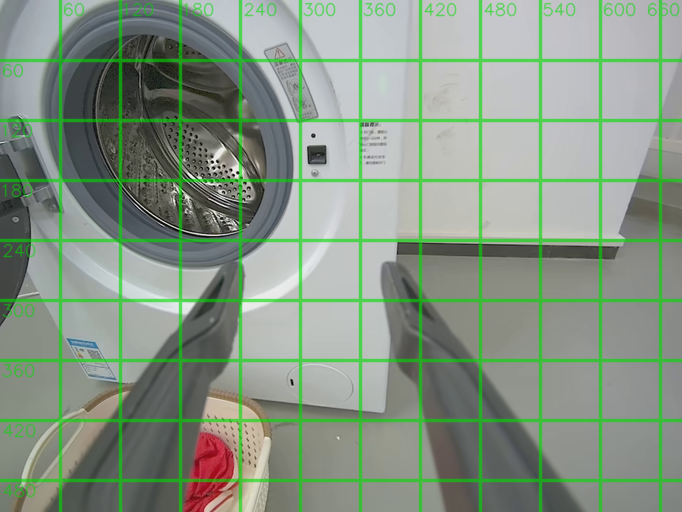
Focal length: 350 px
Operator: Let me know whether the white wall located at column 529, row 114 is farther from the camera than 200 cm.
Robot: nope
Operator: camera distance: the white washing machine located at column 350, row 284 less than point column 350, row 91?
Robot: nope
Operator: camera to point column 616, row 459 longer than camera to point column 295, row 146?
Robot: yep
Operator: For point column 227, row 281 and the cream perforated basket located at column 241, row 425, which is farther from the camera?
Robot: cream perforated basket located at column 241, row 425
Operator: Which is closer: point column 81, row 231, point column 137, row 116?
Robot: point column 81, row 231
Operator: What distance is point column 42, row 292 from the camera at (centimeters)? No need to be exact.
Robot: 55
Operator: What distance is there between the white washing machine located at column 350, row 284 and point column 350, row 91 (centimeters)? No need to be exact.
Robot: 24
